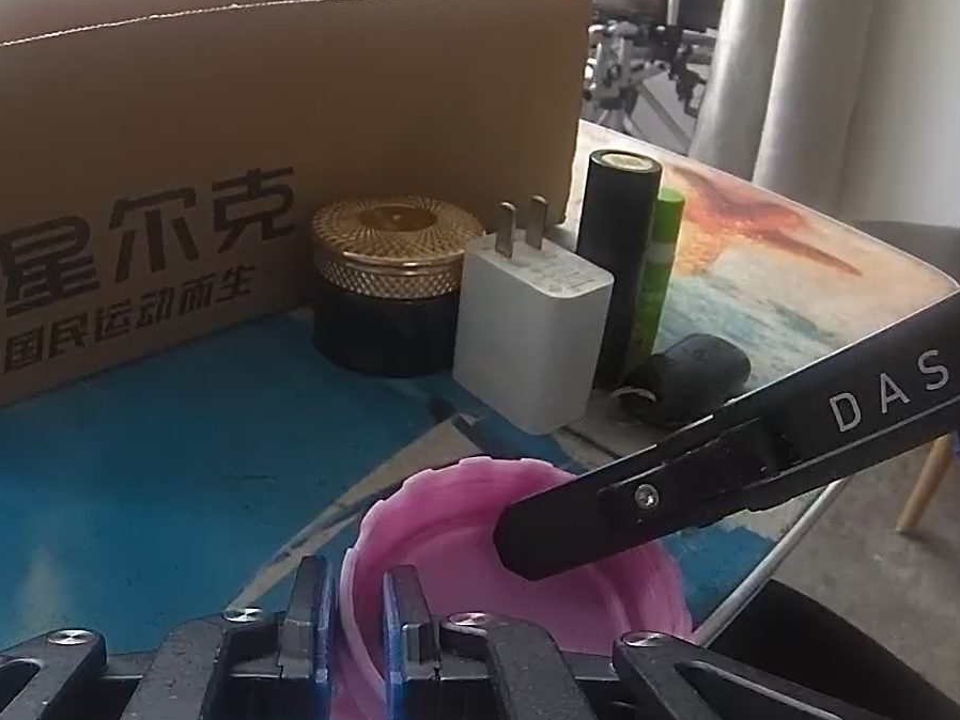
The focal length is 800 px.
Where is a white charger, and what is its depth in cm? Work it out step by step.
Location: (535, 329)
Edge pixels: (460, 301), (605, 328)
Size in pixels = sqrt((605 - 460)**2 + (328 - 301)**2) = 147 px
Actual size ~ 4.4 cm
Distance = focal length * actual size / size in pixels = 800 * 4.4 / 147 = 23.9 cm
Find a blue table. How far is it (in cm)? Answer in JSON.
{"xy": [16, 513], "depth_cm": 19.8}
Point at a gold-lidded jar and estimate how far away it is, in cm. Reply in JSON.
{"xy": [396, 281], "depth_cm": 23.3}
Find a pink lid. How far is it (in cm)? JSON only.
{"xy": [444, 534], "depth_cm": 15.6}
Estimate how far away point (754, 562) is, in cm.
19.5
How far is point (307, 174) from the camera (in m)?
0.254
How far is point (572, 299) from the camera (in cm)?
21.0
